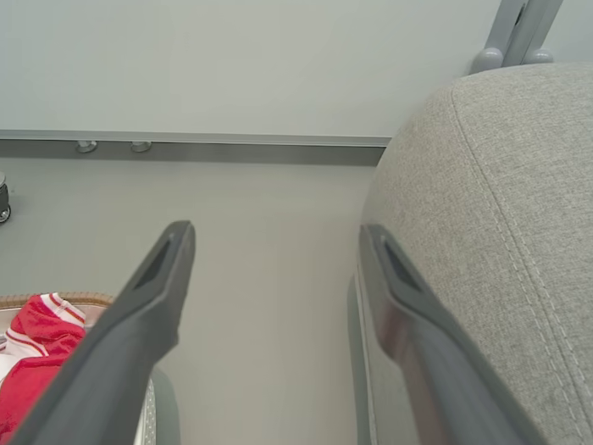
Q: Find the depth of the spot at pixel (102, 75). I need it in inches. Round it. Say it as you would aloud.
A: twenty-three inches
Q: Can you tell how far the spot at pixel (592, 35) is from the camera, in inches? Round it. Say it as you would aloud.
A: twenty-two inches
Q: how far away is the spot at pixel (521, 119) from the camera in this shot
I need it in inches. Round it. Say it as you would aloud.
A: eleven inches
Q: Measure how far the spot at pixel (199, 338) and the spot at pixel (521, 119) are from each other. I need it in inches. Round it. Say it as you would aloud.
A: seventeen inches
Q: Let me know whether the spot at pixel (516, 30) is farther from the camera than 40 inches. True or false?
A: false
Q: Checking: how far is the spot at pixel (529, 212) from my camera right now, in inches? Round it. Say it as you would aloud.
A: nine inches
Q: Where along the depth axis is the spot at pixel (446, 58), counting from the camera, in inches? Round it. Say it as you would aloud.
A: twenty-three inches
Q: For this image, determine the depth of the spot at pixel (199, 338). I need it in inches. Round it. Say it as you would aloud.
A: twenty-one inches
